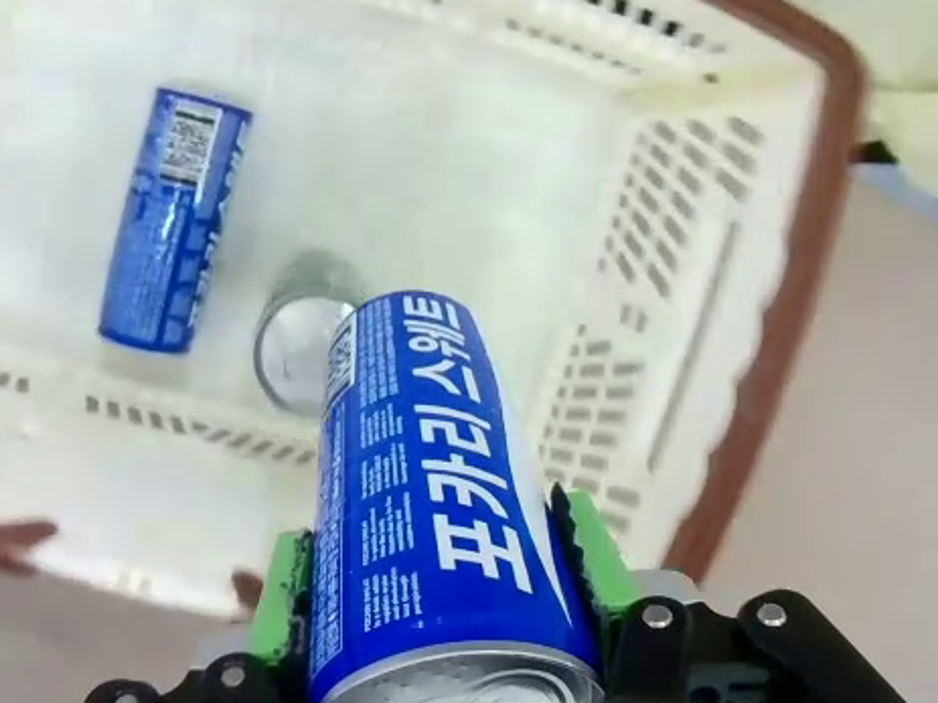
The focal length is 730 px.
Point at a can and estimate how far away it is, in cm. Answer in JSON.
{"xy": [454, 655], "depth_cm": 9.7}
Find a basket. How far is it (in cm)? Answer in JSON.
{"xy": [525, 112], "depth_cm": 38.4}
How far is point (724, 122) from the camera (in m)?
0.278
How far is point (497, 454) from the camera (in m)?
0.139
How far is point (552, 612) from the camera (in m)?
0.108
